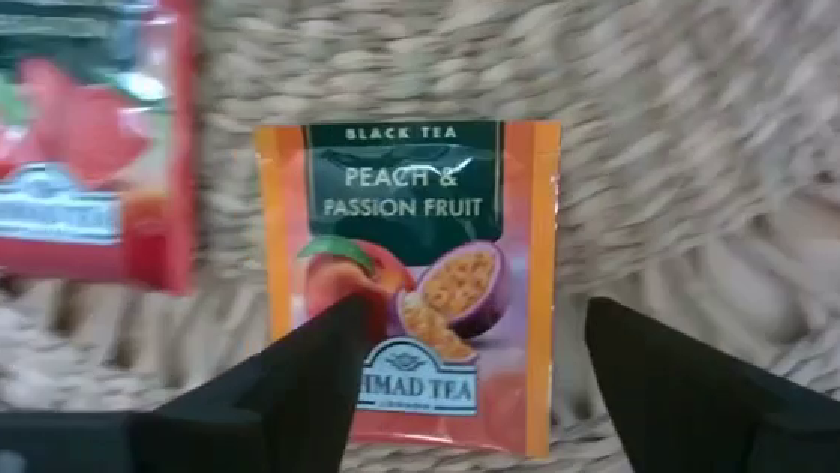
Operator: Should the gripper head left in the camera's view if it wants to get sideways closer to the red sachet located at <71, 122>?
Robot: yes
Operator: If the camera image were flipped horizontally, on which side of the orange peach tea sachet located at <408, 281> would the red sachet located at <71, 122> appear, right or left?
Robot: right
